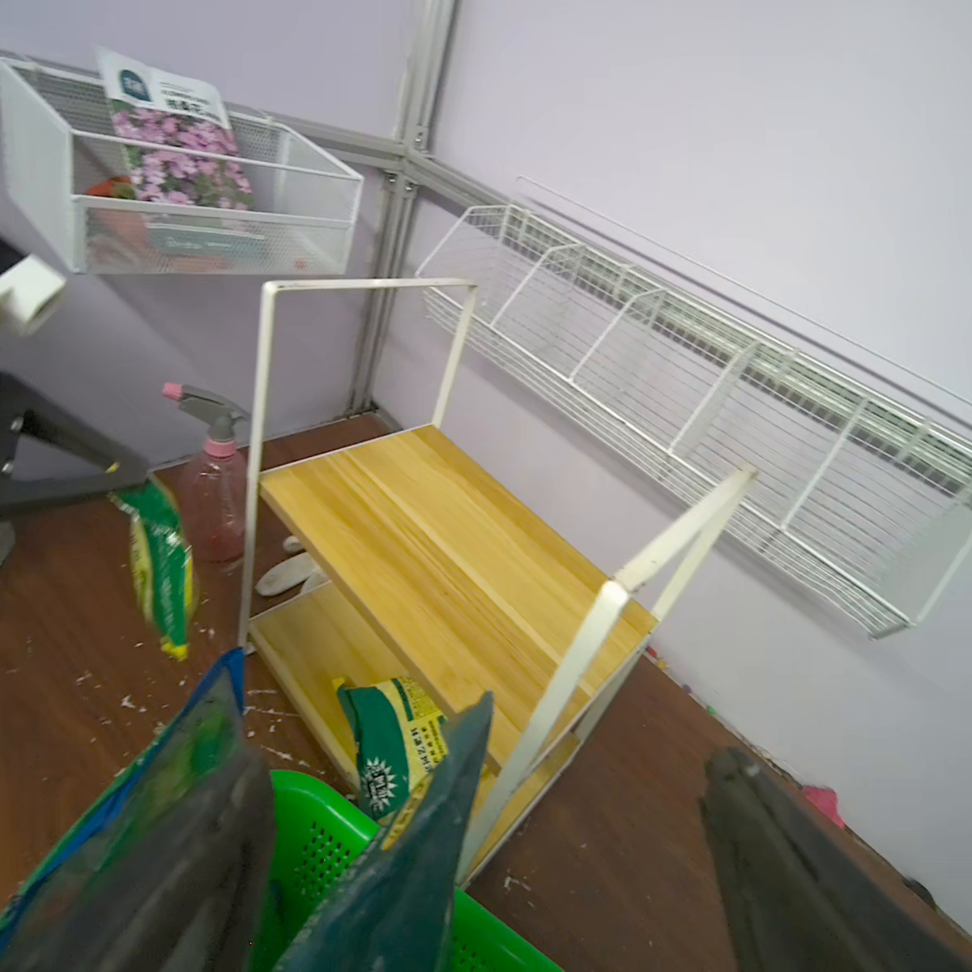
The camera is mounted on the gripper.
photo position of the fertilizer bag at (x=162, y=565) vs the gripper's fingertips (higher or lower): higher
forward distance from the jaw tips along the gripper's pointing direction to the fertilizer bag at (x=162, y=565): 18 cm
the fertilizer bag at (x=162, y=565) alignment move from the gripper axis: 18 cm to the left, then 9 cm down
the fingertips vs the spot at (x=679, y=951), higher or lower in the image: higher
